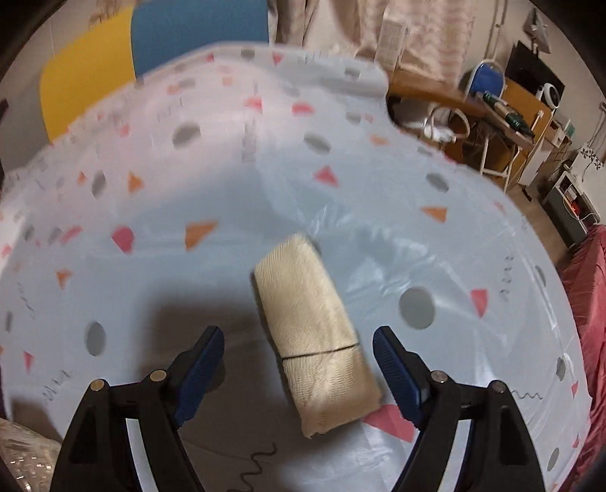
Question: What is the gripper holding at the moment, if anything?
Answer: Nothing

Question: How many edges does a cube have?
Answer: A cube has twelve edges.

Question: Tell me the distance between the surface at [188, 440] and the cream rolled cloth seen at [314, 325]. Answer in m. Format: JSON
Answer: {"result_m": 0.109}

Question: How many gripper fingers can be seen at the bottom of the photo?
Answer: There are two gripper fingers.

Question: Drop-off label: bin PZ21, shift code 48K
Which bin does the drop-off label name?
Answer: The label names bin PZ21.

Question: Identify whichever of the surface at [344, 383] and the surface at [287, 70] lies farther from the camera. Format: JSON
Answer: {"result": "surface at [287, 70]"}

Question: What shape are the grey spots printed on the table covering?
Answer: Round or oval

Question: need distance the surface at [287, 70] to the surface at [291, 347]
Answer in m. Format: JSON
Answer: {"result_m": 0.475}

